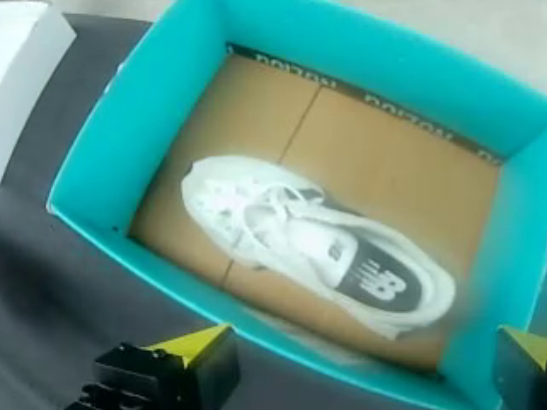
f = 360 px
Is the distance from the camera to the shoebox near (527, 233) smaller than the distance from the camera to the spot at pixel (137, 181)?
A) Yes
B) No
A

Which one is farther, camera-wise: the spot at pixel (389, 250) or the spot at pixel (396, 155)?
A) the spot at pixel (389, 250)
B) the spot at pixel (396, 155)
B

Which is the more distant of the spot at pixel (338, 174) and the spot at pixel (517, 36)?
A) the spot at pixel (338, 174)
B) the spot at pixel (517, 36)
B

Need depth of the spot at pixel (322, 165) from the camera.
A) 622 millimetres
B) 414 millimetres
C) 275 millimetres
B

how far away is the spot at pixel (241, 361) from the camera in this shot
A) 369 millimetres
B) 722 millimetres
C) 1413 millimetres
A

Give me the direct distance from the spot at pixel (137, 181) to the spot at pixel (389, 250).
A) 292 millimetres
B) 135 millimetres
A

